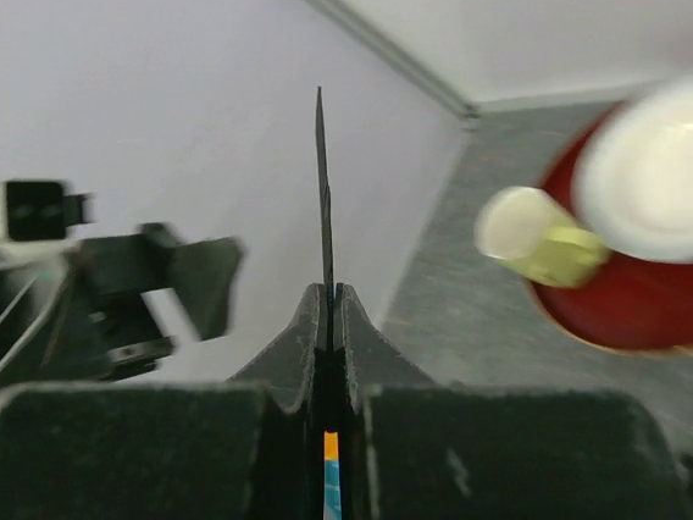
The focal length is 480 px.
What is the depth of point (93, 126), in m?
0.643
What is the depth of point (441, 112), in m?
0.872
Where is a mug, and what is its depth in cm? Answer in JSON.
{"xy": [525, 230], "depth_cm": 48.1}
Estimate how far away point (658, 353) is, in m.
0.428
